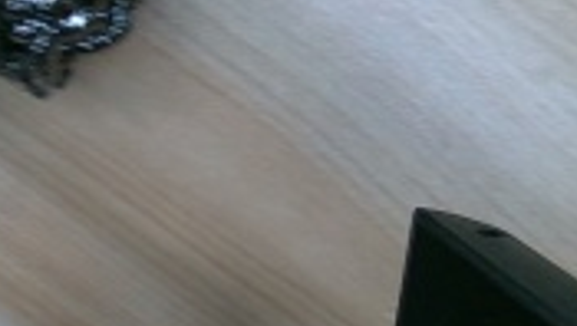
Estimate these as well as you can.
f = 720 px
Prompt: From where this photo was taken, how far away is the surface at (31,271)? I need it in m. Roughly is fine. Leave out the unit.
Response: 0.12

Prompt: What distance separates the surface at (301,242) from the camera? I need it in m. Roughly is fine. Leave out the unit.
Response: 0.13

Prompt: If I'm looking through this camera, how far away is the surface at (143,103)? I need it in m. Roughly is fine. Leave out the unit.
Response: 0.13

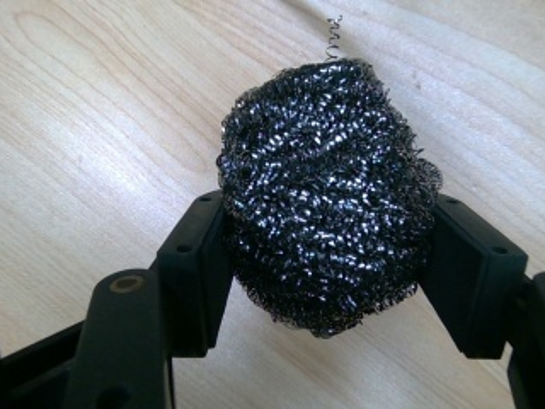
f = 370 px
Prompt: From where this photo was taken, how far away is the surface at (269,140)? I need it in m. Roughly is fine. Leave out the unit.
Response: 0.08

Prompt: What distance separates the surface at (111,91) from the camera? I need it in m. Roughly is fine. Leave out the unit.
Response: 0.16

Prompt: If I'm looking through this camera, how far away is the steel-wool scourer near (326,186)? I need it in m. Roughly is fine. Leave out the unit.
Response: 0.07

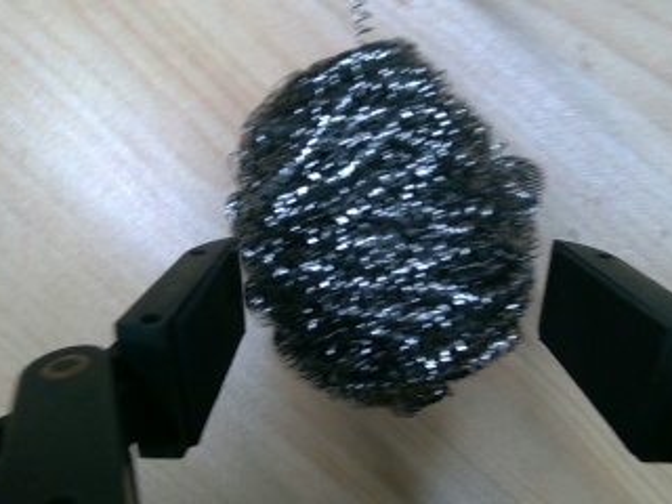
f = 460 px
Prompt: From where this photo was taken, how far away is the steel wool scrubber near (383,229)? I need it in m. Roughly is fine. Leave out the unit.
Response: 0.07

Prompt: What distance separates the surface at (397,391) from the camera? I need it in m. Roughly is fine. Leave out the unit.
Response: 0.08

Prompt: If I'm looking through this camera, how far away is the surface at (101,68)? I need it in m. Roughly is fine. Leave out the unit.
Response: 0.12

